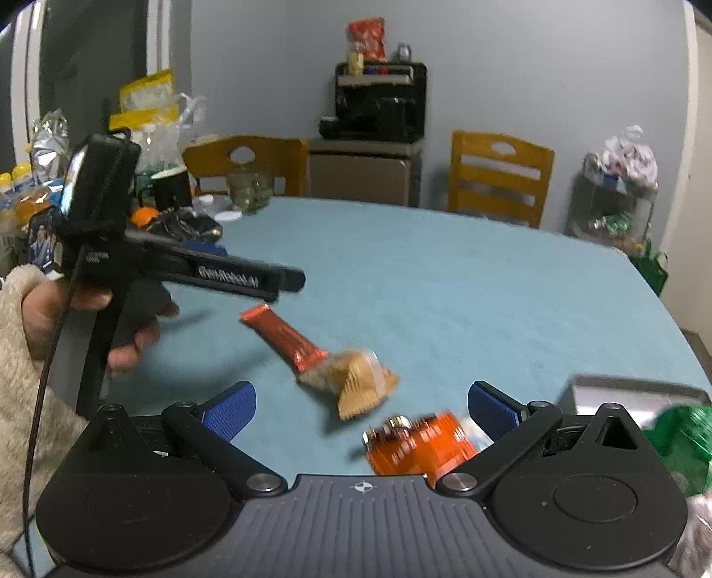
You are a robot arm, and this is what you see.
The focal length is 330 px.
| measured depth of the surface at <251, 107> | 50.7 inches |
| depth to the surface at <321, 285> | 16.8 inches |
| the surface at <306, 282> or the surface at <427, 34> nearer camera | the surface at <306, 282> |
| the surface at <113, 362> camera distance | 6.6 inches |
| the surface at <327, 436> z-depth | 9.6 inches |
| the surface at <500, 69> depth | 43.2 inches |
